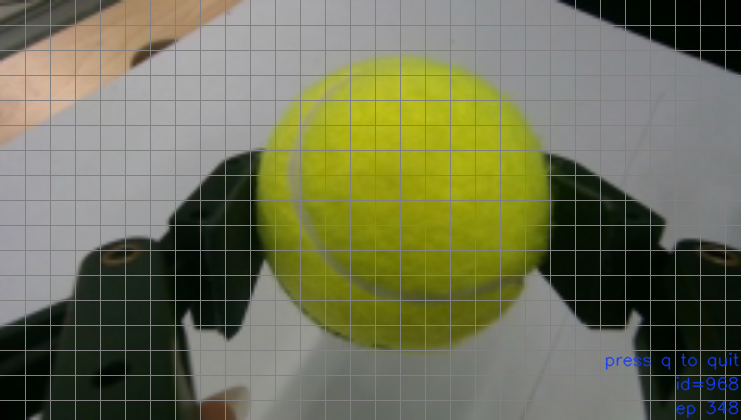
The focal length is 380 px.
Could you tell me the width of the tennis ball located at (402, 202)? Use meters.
That'd be about 0.070 meters.

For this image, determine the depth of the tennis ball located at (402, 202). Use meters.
I'd say 0.077 meters.

